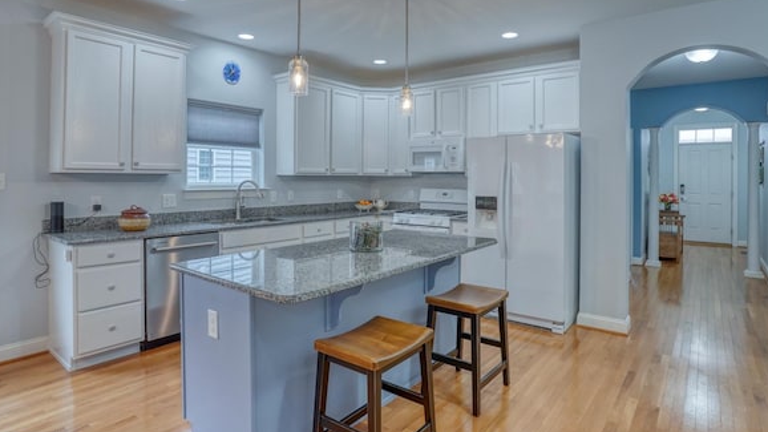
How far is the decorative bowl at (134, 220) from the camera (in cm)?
334.5
